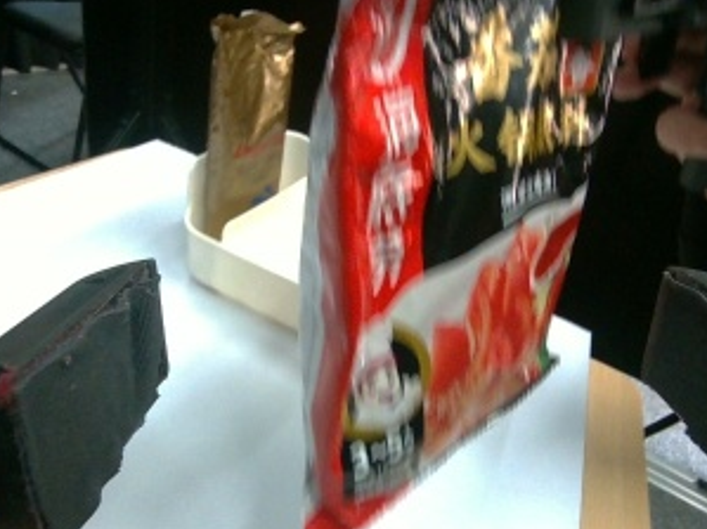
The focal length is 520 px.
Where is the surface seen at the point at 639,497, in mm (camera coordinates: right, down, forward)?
(205, 167, 362)

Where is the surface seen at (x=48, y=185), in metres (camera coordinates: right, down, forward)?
(-0.270, -0.070, 0.455)

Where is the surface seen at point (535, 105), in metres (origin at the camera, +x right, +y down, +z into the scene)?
(0.059, -0.052, 0.165)

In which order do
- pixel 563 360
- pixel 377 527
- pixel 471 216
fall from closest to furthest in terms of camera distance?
1. pixel 471 216
2. pixel 377 527
3. pixel 563 360

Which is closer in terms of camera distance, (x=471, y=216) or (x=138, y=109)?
(x=471, y=216)

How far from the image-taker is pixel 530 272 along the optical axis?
18.6 centimetres

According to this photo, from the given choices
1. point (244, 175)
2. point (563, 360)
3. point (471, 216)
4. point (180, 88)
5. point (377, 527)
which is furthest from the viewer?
point (180, 88)

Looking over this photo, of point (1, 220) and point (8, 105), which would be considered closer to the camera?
point (1, 220)

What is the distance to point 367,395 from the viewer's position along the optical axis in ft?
0.503

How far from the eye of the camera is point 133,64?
1.323 metres

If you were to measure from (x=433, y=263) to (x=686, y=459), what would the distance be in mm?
1474

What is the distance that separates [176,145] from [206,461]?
1.284 meters

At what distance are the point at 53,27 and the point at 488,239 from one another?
1652 millimetres

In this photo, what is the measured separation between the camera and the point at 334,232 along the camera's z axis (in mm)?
128

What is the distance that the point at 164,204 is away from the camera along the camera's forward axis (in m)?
0.479

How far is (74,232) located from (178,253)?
0.271 feet

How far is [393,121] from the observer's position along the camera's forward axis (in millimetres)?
127

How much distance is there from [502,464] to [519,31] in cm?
26.9

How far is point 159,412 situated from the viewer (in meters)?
0.297

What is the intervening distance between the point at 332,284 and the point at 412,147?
41mm

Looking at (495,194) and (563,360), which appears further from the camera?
(563,360)

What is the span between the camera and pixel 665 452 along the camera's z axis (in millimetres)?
1281

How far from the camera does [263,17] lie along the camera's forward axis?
1.165ft
